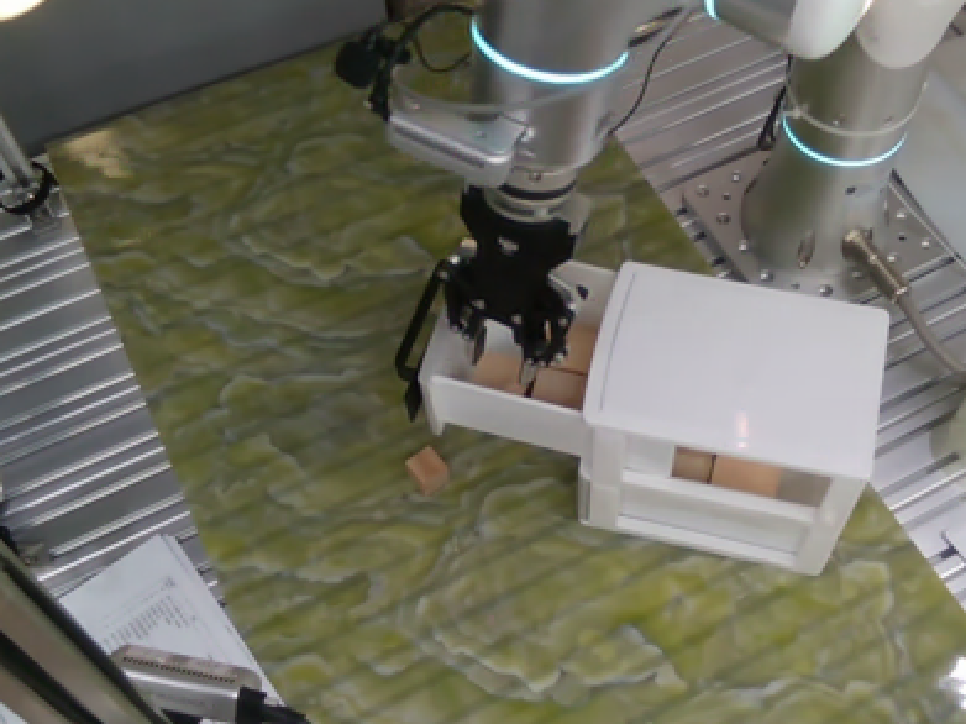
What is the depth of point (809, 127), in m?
1.097
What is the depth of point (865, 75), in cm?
101.6
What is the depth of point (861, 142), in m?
1.087
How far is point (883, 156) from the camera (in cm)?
111.6
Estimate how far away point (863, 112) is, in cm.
105.4
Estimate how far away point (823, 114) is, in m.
1.073
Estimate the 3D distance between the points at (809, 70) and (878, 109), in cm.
7.4
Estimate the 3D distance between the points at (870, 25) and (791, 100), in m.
0.152
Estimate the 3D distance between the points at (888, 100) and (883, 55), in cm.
5.9
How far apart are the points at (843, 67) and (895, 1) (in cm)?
9.6
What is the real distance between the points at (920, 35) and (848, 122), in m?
0.109
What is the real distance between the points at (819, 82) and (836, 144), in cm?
6.8
